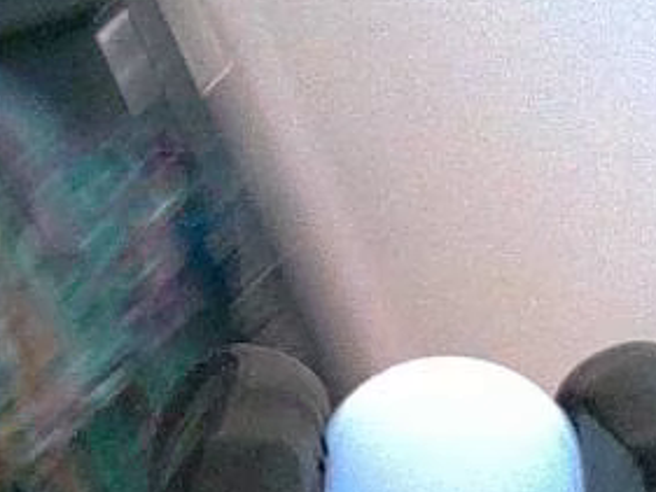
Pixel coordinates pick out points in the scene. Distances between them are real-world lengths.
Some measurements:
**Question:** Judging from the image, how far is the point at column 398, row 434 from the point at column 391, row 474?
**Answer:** 0.004 m

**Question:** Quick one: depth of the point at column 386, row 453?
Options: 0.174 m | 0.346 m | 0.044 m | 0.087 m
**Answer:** 0.087 m

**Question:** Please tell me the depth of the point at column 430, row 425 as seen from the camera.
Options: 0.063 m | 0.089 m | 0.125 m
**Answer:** 0.089 m

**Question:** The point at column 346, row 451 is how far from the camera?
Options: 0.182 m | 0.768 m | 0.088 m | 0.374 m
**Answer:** 0.088 m

